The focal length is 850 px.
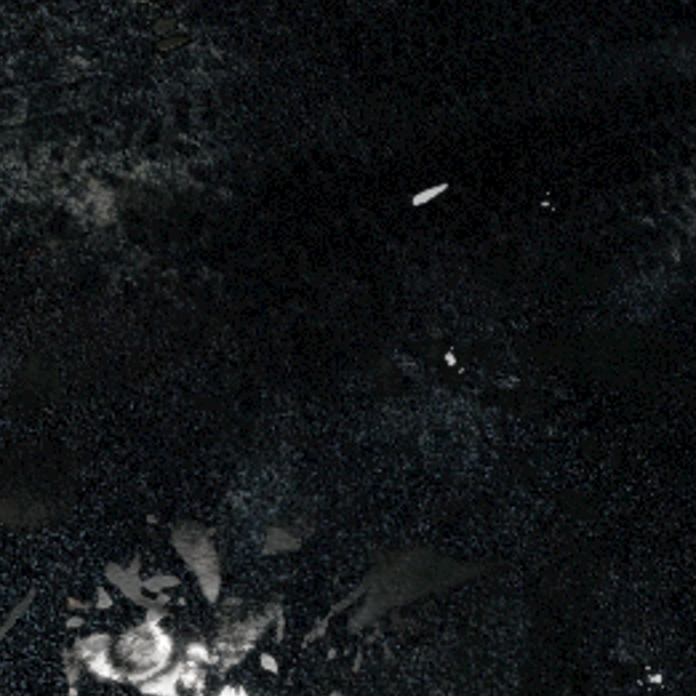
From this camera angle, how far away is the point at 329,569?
2.76 m

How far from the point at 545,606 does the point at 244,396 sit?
1229mm

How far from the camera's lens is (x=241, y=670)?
262 cm

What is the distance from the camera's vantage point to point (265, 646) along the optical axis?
265cm

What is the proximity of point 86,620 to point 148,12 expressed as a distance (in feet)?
7.34

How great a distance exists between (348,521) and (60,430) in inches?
36.2

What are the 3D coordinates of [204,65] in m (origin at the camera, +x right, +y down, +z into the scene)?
(-0.52, -1.09, 3.41)

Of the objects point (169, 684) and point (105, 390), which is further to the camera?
point (105, 390)

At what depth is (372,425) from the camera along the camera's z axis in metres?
2.96

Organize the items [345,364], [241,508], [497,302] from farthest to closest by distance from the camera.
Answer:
[497,302] > [345,364] > [241,508]

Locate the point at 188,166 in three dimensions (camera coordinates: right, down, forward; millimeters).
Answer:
(-550, -661, 3227)

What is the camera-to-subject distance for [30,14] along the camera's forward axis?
3.36 m

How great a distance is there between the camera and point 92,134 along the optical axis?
3.21 m

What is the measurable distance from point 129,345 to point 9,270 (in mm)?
444

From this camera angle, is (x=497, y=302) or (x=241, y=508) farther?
(x=497, y=302)

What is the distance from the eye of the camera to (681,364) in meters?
3.26

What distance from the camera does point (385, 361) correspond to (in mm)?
3062

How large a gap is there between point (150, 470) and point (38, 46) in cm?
164

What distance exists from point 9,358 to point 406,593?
1435mm

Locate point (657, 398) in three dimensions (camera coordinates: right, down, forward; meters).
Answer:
(1.22, 0.20, 3.19)

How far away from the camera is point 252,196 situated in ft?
10.6

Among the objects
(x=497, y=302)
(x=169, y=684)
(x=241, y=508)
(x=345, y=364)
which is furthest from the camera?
(x=497, y=302)
